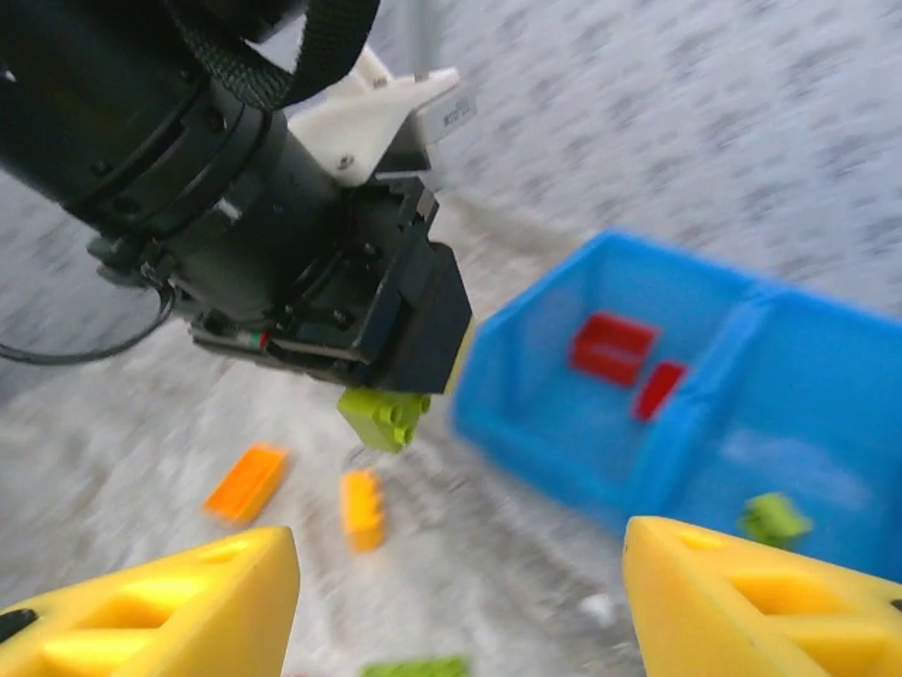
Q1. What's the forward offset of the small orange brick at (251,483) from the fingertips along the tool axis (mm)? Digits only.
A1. 259

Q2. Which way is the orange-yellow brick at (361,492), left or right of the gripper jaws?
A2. left

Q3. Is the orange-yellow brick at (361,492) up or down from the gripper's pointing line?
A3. down

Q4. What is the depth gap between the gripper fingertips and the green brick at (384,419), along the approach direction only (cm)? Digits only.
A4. 11.7

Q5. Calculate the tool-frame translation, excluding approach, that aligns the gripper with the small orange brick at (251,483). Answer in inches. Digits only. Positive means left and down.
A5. 6.0, 8.0

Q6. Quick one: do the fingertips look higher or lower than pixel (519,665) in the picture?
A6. higher

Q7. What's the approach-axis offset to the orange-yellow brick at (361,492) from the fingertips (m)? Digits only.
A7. 0.240

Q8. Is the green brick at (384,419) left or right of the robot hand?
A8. left

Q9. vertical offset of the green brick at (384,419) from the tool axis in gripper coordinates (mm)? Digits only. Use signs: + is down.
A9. 51

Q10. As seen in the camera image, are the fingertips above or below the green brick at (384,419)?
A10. below

